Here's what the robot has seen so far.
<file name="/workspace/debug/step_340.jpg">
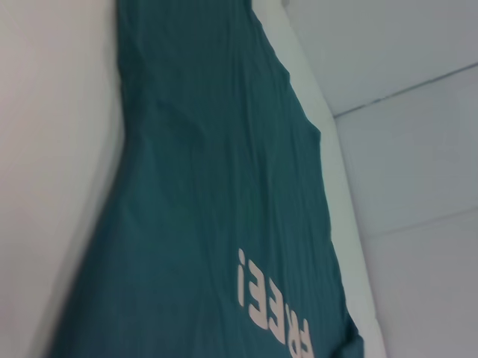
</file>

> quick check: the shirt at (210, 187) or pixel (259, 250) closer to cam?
the shirt at (210, 187)
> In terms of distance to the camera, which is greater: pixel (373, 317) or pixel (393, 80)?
pixel (393, 80)
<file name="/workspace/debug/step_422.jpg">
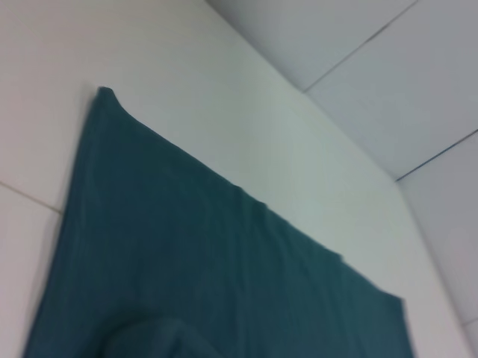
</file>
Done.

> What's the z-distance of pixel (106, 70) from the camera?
43.5cm
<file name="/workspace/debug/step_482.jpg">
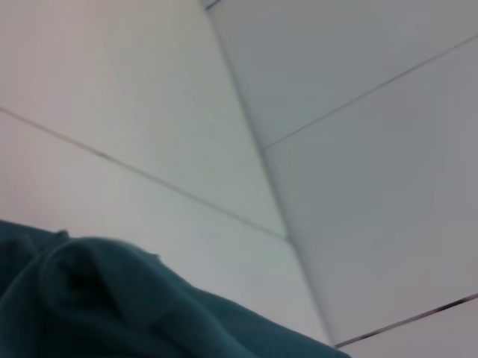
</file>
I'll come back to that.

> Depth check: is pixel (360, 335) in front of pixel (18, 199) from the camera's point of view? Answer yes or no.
no
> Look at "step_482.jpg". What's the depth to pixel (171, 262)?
43.1cm
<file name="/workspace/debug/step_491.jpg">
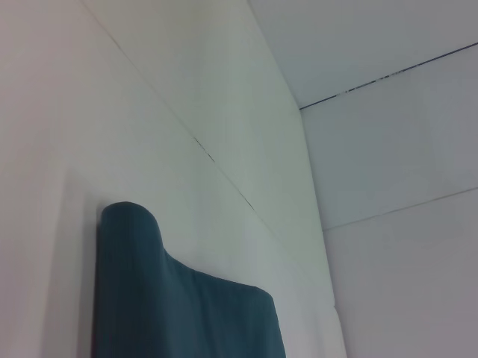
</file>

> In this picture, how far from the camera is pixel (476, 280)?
89.0cm
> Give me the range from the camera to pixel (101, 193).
31.0cm
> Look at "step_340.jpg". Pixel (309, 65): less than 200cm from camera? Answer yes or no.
yes
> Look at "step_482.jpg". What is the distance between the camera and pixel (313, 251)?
80.2cm
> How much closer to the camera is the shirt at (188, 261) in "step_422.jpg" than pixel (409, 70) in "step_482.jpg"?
43.0cm
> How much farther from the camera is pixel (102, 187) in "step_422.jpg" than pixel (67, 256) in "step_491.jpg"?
7.3cm
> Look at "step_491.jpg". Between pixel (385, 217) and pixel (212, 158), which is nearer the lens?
pixel (212, 158)
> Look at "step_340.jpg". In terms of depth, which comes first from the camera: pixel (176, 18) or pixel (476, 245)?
pixel (176, 18)
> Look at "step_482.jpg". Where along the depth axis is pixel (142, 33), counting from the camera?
63.5cm
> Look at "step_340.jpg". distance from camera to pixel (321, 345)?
51.0cm
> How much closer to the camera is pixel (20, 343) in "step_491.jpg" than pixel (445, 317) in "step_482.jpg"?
46.2cm
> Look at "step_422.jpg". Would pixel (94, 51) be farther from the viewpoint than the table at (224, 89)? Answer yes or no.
no
